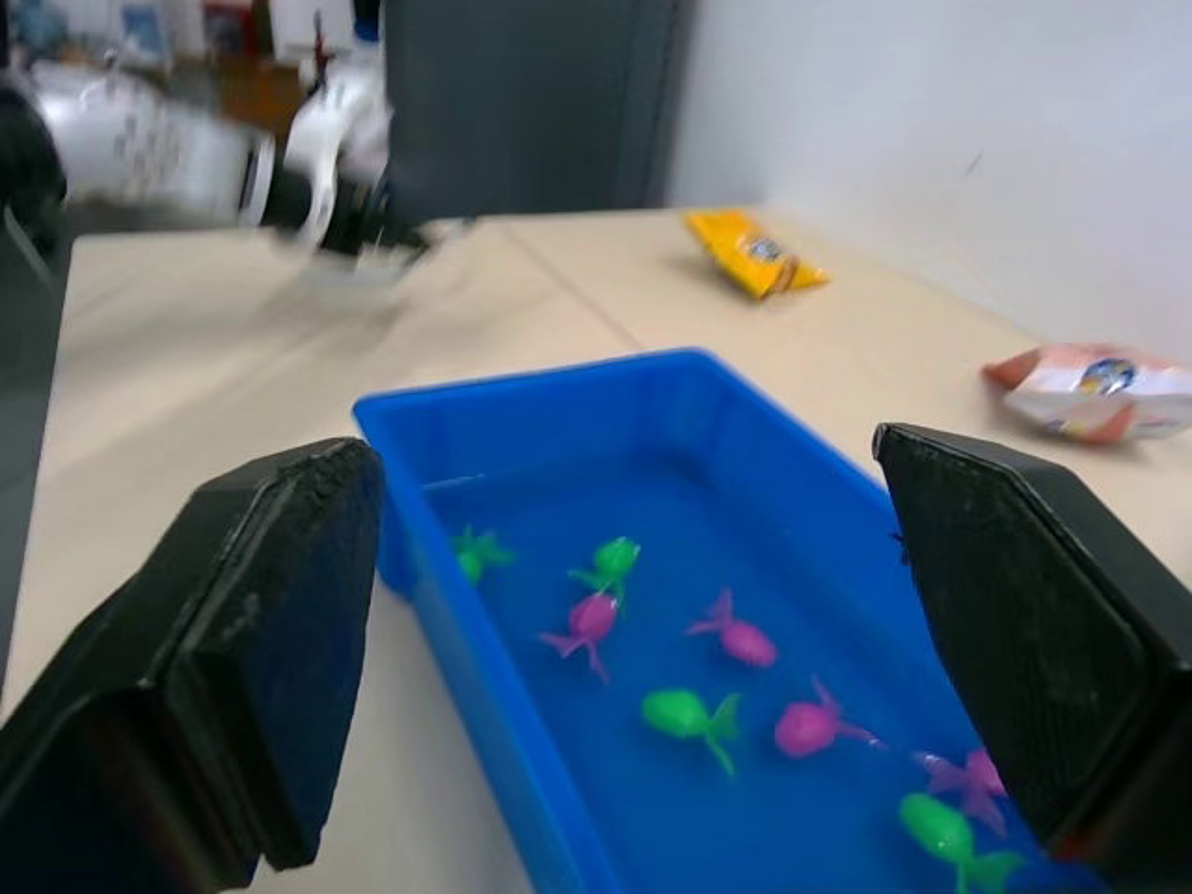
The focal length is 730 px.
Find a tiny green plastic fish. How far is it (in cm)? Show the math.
Pixel: (677, 712)
Endpoints: (660, 730), (737, 734)
Apparent span = √((737 − 660)² + (734 − 730)²) = 77 px
Physical span ≈ 2.9 cm
Depth = focal length × physical span ÷ apparent span = 730 × 2.9 ÷ 77 = 27.5 cm
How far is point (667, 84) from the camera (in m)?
1.081
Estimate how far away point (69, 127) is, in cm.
35.7
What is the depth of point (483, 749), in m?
0.242
